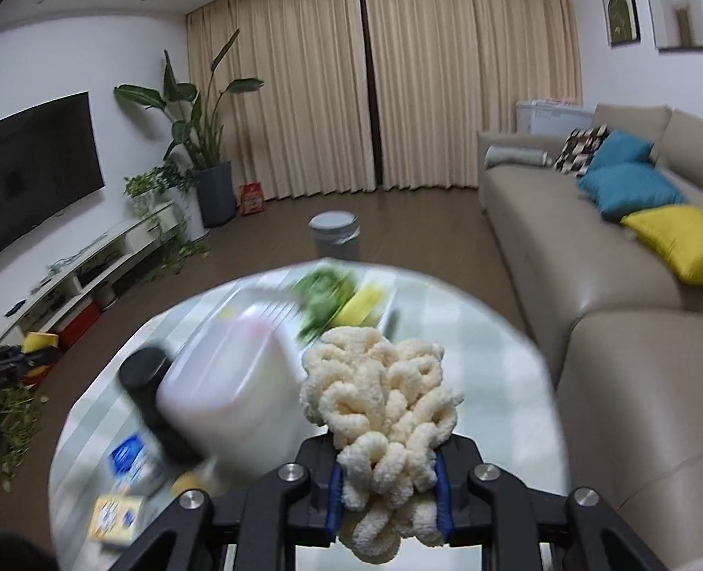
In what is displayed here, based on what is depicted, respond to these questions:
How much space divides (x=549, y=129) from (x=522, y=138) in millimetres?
283

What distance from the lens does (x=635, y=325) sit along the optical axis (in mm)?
473

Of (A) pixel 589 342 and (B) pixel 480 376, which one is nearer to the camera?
(B) pixel 480 376

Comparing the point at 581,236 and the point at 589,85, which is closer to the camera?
the point at 581,236

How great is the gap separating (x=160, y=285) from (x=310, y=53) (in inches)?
88.45

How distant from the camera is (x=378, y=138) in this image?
2730mm

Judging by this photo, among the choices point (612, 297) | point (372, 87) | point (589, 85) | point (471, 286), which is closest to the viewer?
point (612, 297)

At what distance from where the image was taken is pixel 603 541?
0.038 meters

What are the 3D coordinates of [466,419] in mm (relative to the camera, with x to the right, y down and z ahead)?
(113, 132, 297)

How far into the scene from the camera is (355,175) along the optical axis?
2.929 metres

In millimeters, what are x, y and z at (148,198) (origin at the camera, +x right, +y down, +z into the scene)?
(-1470, -663, 2044)

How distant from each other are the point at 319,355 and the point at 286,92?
3.164m

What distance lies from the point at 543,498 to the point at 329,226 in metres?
1.374

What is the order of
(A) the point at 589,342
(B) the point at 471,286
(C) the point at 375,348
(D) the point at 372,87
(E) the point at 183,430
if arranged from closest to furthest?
(C) the point at 375,348 < (E) the point at 183,430 < (A) the point at 589,342 < (B) the point at 471,286 < (D) the point at 372,87

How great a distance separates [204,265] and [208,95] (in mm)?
1817

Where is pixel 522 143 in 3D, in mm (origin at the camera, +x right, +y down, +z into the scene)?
(1033, -931, 1769)

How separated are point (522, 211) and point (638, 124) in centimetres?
91.9

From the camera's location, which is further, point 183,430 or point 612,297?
point 612,297

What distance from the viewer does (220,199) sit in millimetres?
2701

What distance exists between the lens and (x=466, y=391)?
330mm

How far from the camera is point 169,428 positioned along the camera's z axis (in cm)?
27.2

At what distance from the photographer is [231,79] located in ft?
8.598

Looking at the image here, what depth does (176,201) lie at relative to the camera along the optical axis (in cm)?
231.2
